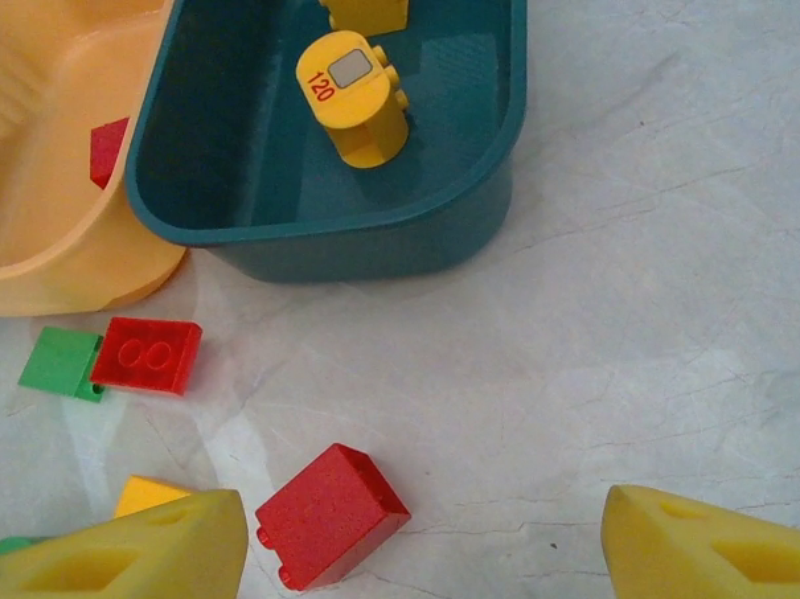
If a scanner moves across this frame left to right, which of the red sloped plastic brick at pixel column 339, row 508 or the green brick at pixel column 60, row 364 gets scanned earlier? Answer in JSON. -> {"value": "the green brick"}
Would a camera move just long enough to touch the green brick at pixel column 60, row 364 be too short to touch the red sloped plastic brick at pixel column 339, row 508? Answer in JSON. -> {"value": "no"}
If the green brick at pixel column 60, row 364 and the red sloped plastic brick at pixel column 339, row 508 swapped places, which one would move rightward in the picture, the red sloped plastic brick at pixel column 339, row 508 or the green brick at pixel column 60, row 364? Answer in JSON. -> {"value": "the green brick"}
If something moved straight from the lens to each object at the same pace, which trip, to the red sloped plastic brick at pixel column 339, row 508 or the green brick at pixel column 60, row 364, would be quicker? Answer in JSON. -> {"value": "the red sloped plastic brick"}
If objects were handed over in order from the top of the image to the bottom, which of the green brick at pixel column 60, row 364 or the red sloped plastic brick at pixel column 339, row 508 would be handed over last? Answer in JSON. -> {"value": "the red sloped plastic brick"}
